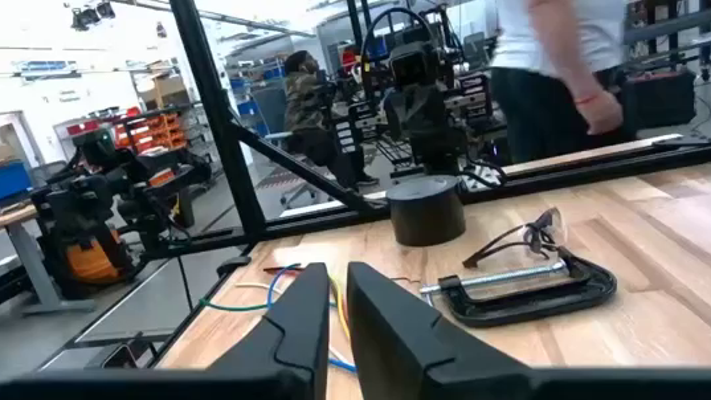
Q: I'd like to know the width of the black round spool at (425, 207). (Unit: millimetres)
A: 97 mm, roughly.
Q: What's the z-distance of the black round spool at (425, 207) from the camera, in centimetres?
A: Close to 58.9 cm.
